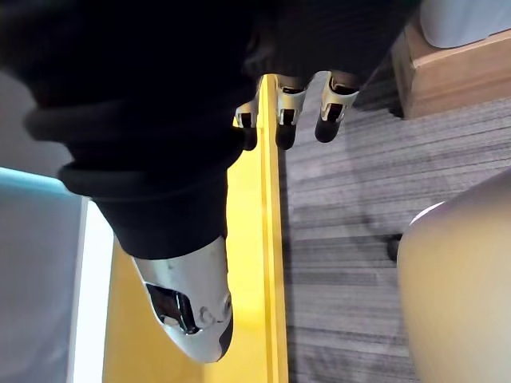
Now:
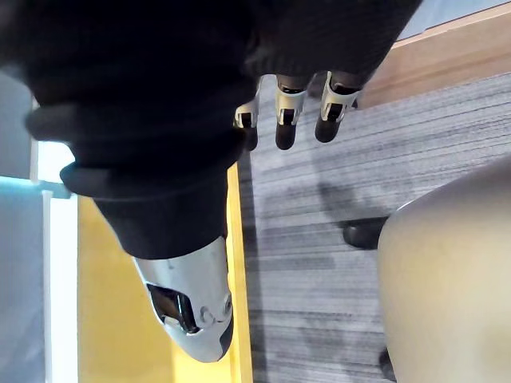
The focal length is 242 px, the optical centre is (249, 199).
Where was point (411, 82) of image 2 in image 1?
[464, 91]
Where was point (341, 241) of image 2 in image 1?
[384, 256]
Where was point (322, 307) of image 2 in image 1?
[363, 327]
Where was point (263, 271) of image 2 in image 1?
[297, 285]
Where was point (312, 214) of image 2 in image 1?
[352, 226]
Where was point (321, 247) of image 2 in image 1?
[362, 262]
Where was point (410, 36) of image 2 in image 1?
[470, 42]
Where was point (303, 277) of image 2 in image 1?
[341, 293]
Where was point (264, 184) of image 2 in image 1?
[300, 193]
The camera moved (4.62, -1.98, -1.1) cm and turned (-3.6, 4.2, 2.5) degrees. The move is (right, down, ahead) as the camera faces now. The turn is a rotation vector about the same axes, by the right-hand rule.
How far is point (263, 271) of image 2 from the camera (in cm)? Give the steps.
Same point in image 1: (297, 285)
Lens distortion: small
With the camera's turn undone = (297, 285) rotated by (3.6, -4.2, -2.5) degrees = (281, 266)
Shift in x = 281 − 263 = 18 px
Pixels from centre = 281 − 249 = 32 px
Depth = (focal length × move right − pixels from centre × move ahead) ÷ shift = (242 × 4.62 − 32 × (-1.1)) ÷ 18 = (1118.04 − (-35.2)) ÷ 18 = 1153.24 ÷ 18 = 64.1 cm
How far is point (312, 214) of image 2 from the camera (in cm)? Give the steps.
Same point in image 1: (352, 226)
Lens distortion: small
With the camera's turn undone = (352, 226) rotated by (3.6, -4.2, -2.5) degrees = (332, 206)
Shift in x = 332 − 312 = 20 px
Pixels from centre = 332 − 249 = 83 px
Depth = (focal length × move right − pixels from centre × move ahead) ÷ shift = (242 × 4.62 − 83 × (-1.1)) ÷ 20 = (1118.04 − (-91.3)) ÷ 20 = 1209.34 ÷ 20 = 60.5 cm
